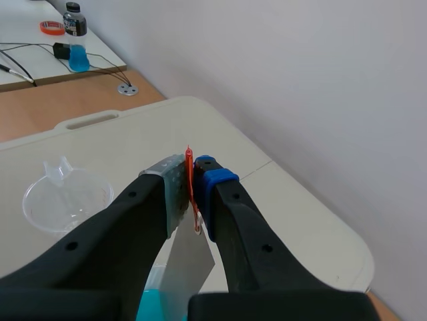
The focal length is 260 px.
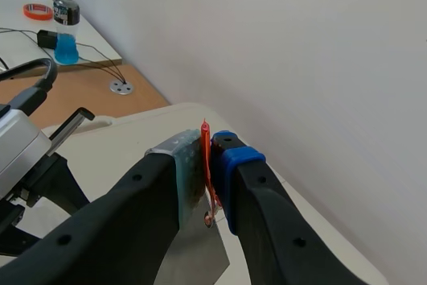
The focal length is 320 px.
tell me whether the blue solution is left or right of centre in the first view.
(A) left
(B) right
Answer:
(A)
